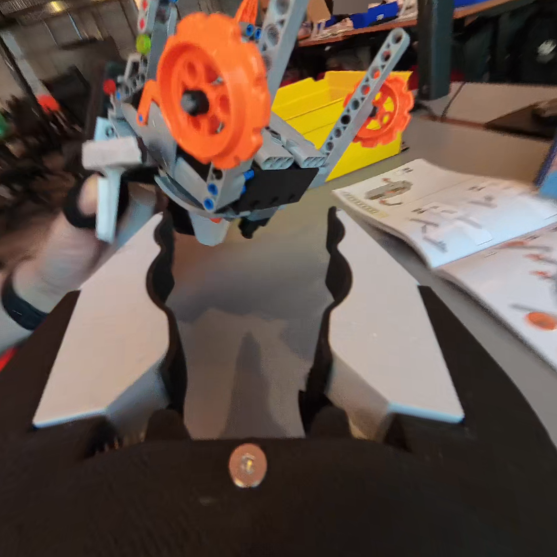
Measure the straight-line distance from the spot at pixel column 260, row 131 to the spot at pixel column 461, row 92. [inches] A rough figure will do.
About 27 inches.
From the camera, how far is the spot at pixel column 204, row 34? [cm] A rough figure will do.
About 8 centimetres.
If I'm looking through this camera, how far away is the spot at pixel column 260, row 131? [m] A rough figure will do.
About 0.08 metres.
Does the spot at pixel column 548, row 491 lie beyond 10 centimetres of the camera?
No.
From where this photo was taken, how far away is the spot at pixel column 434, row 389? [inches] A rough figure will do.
About 3 inches.
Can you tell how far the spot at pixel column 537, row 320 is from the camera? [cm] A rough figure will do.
About 21 centimetres.
